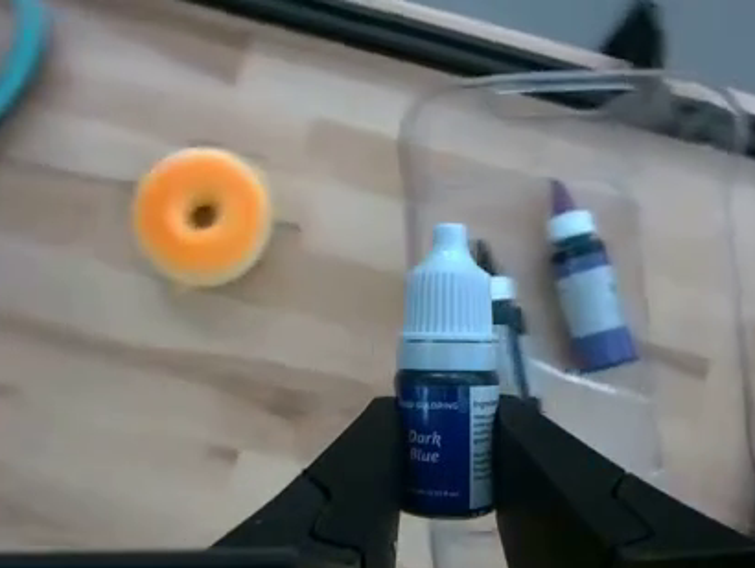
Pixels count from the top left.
Q1. How long is the purple bottle @ [588, 292], as best you can tell? Tell me briefly.
A1. About 12.0 centimetres, I think.

Q2. Could you tell me the width of the purple bottle @ [588, 292]? Tell me briefly.
A2. Close to 3.4 centimetres.

Q3. i need the depth for the purple bottle @ [588, 292]
Answer in a sentence.
A3. The purple bottle @ [588, 292] sits about 35.6 centimetres away.

Q4. Which is closer to the camera if you compare the orange donut and the small dropper bottle @ [442, 401]? Answer in a sentence.
A4. Pretty sure it's the small dropper bottle.

